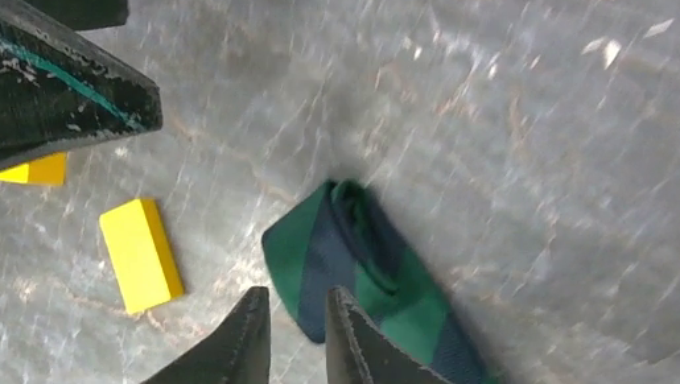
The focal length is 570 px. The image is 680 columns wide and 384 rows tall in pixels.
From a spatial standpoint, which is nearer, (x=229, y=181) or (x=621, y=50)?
(x=621, y=50)

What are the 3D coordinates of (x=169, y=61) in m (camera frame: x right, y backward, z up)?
(-0.083, -0.276, 0.063)

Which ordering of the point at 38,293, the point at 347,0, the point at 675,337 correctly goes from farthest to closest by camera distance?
the point at 38,293 > the point at 347,0 > the point at 675,337

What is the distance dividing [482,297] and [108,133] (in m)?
0.157

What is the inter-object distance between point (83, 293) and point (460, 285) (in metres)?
0.190

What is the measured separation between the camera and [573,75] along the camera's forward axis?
0.744ft

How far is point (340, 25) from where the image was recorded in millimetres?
253

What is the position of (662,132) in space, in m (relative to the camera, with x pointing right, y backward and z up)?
(0.118, -0.218, 0.021)

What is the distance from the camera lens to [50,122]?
5.42 inches

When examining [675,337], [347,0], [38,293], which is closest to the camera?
[675,337]

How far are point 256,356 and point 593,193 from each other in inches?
6.63

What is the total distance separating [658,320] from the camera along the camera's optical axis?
215mm

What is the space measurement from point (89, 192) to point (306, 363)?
0.143 metres

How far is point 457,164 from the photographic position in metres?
0.237

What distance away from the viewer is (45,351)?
0.961 feet

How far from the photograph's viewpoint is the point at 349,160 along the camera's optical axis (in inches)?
9.84

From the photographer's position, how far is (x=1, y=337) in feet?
0.989

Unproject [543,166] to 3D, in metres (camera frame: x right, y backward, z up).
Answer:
(0.079, -0.228, 0.009)

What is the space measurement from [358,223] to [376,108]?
0.052 metres

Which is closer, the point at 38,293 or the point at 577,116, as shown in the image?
the point at 577,116

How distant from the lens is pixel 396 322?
0.222 m

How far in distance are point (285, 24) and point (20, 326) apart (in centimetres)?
21.5
